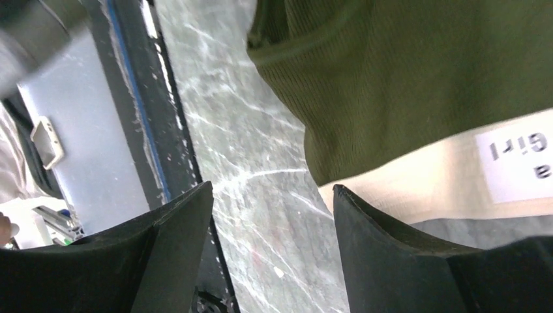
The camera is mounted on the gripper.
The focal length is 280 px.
left or right to line up w/ the green fabric near (394, 73)?
Answer: right
How far off are the gripper fingertips from the white label near (515, 150) in centimetres?
Answer: 11.0
Along the approach vector, what's the offset from the TCP to the green fabric near (394, 73) in centimetres?
Answer: 3.3
